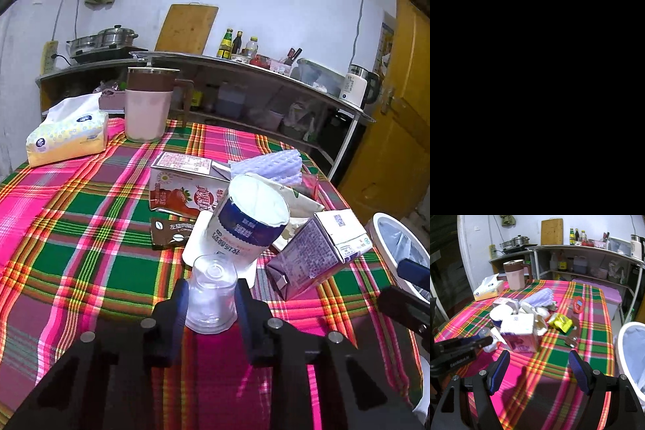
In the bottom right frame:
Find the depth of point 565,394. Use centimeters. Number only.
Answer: 12.2
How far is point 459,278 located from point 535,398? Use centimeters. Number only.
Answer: 233.2
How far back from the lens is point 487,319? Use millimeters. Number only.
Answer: 298
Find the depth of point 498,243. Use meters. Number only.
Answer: 1.120
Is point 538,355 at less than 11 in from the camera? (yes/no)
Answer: Yes.
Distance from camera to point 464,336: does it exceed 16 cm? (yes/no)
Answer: Yes.
